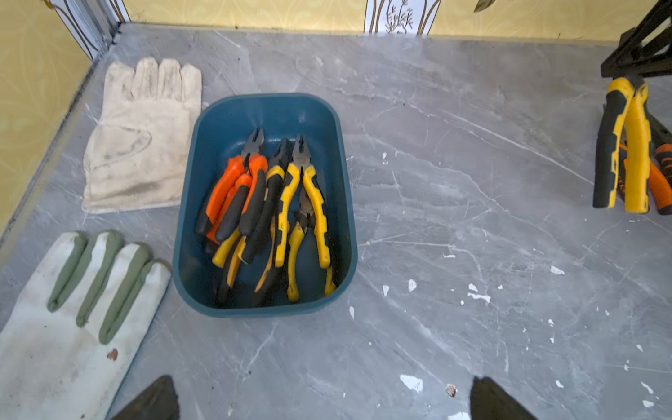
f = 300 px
what depth is the dark teal storage box at pixel (213, 115) at
Give it in cm. Answer: 35.3
Between pixel (350, 43) and pixel (645, 417), which is further from where the shot was taken? Answer: pixel (350, 43)
Let me know whether pixel (43, 92) is farther from the camera than 20cm. (yes/no) Answer: yes
Quick sanity check: pixel (429, 353) more than 20cm out from the camera? (yes/no) Answer: yes
Which sits further from the lens, pixel (24, 192) or pixel (472, 368)? Answer: pixel (24, 192)
Any idea how far the dark teal storage box at pixel (213, 115) is from pixel (43, 92) in cm? Answer: 27.5
Checking: how far is pixel (113, 143) from my camera right now in cm? Answer: 38.1
